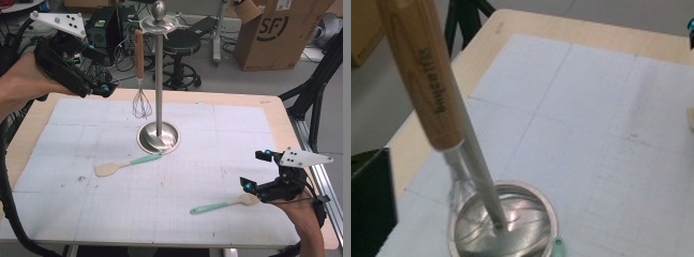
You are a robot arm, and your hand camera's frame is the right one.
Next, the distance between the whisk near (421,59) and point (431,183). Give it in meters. 0.388 meters
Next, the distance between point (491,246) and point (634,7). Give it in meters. 1.675 meters
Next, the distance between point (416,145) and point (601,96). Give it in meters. 0.323 meters
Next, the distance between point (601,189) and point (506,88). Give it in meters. 0.254 meters
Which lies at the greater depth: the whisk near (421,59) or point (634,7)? point (634,7)
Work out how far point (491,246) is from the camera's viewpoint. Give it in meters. 0.424 meters
